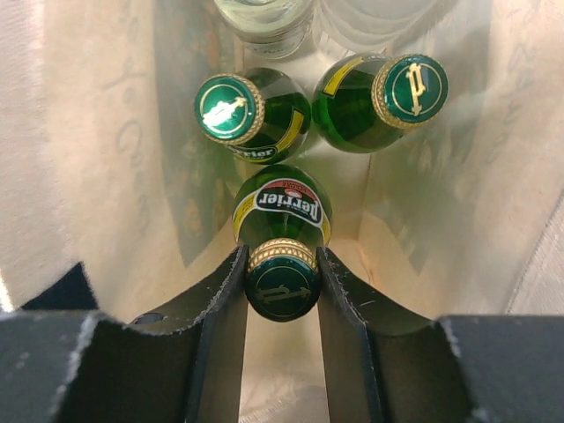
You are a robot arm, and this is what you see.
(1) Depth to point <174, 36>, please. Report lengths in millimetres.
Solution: 207 mm
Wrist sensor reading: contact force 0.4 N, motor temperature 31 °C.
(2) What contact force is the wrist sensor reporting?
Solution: 0.4 N
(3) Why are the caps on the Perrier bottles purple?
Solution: They aren't purple; they're green.
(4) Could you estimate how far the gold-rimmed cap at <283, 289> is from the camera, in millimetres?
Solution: 121 mm
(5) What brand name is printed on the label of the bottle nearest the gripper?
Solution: Perrier
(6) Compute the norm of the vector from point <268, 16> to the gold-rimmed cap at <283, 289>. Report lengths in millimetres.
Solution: 166 mm
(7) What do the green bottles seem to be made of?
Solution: They seem to be made of glass.
